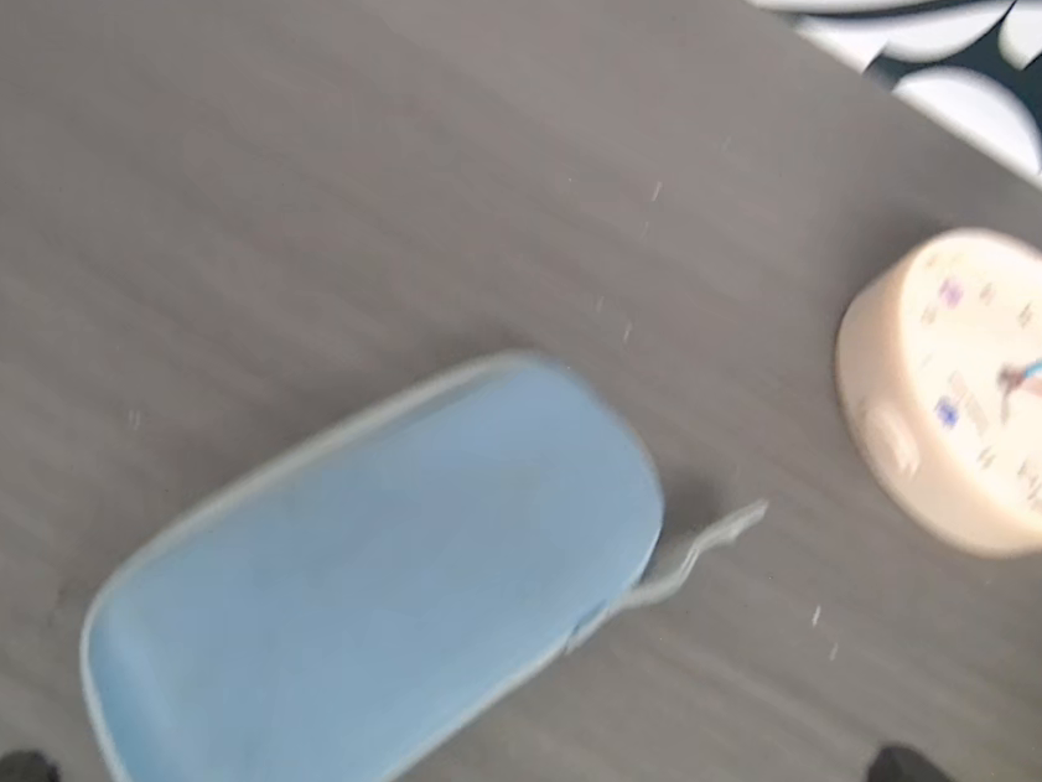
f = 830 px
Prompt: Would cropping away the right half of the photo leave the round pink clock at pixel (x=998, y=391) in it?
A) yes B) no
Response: B)

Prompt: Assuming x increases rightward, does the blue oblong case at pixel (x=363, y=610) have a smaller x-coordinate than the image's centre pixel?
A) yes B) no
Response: A)

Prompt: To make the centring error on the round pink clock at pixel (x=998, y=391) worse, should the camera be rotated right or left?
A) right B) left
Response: B)

